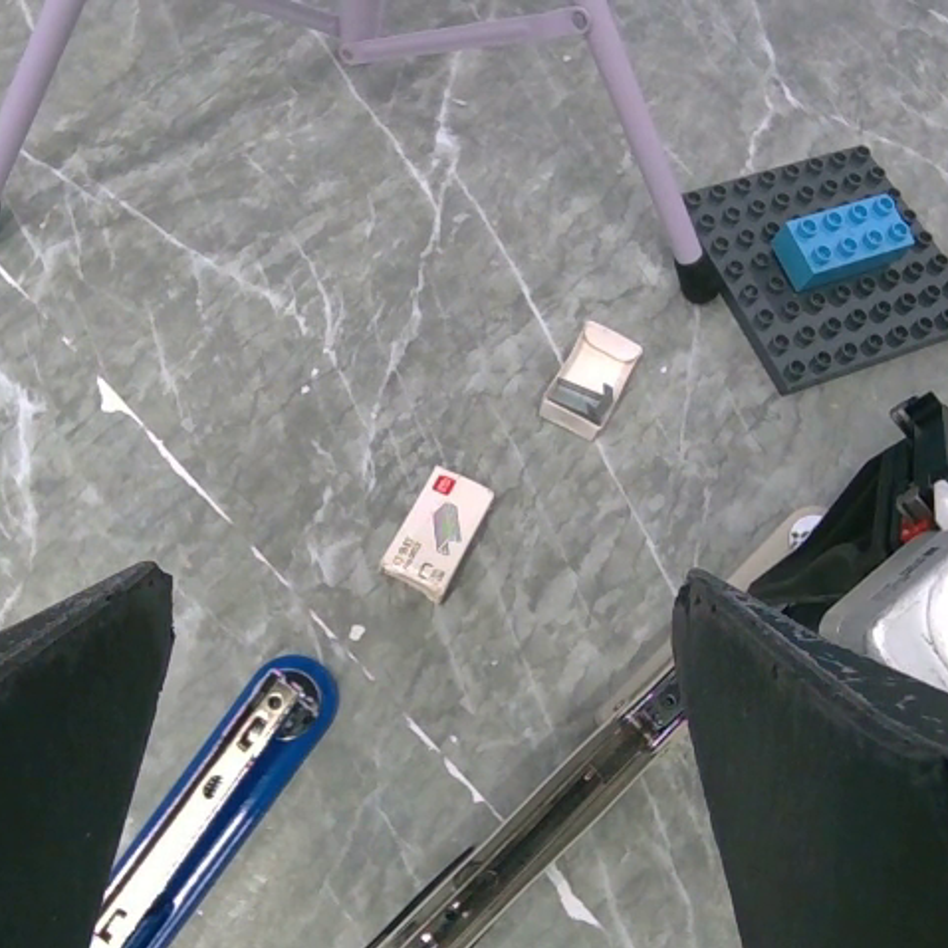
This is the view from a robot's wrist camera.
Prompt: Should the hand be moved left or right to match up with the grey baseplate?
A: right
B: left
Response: A

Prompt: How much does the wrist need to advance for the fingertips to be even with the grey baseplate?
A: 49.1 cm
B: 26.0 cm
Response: B

